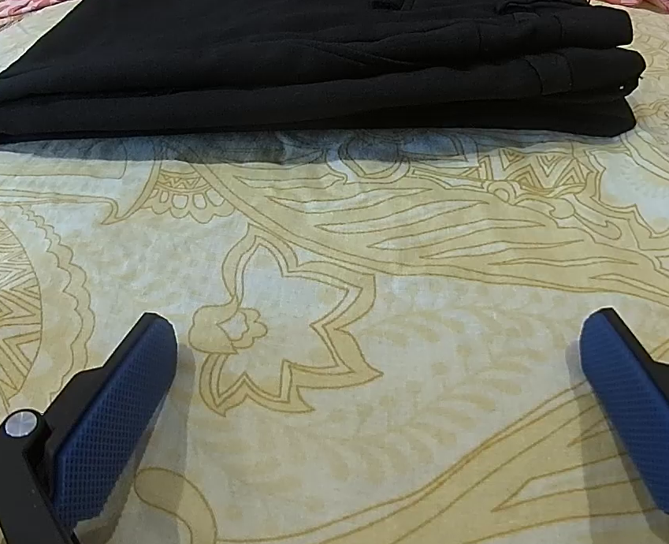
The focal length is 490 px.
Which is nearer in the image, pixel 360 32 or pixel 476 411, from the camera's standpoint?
pixel 476 411

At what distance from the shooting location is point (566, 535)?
8.1 centimetres

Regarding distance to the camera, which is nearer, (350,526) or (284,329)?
(350,526)

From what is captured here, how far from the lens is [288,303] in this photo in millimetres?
128

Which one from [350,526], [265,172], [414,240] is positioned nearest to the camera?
[350,526]

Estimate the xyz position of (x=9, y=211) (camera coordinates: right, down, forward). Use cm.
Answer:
(-13.0, -1.7, 16.1)

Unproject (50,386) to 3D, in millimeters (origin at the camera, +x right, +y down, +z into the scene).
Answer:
(-75, 34, 112)

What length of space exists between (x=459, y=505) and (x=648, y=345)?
0.064m

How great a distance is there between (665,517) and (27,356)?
163 millimetres

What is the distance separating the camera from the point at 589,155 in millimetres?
162

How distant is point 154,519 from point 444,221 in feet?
0.375

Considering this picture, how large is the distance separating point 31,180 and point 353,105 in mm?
139

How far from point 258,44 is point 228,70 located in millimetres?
15

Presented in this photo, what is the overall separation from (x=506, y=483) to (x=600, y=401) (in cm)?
3.1

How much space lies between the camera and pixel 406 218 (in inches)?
5.76

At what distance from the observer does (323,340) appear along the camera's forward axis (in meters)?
0.120

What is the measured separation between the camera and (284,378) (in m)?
0.113

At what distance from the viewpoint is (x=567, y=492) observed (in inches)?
3.45

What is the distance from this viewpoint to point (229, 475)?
0.321ft

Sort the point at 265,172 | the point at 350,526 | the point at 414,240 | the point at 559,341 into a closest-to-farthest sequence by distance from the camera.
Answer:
the point at 350,526
the point at 559,341
the point at 414,240
the point at 265,172

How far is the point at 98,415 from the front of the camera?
8.0cm

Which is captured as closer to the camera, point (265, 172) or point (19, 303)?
point (19, 303)

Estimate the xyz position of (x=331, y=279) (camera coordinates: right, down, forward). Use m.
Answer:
(-0.001, 0.002, 0.133)
